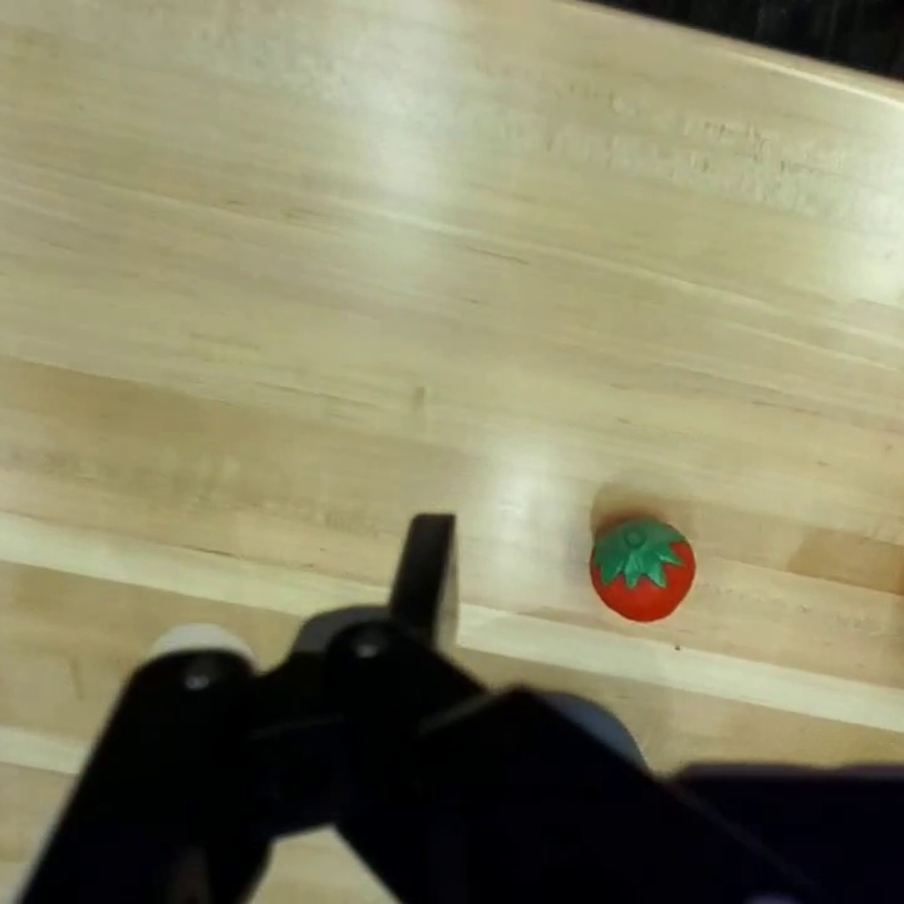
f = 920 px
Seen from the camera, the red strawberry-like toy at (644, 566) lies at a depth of 0.38 m.
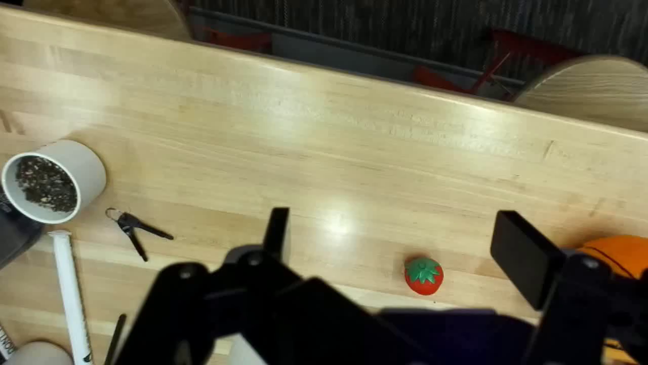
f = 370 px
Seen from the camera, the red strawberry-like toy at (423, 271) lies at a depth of 0.43 m.
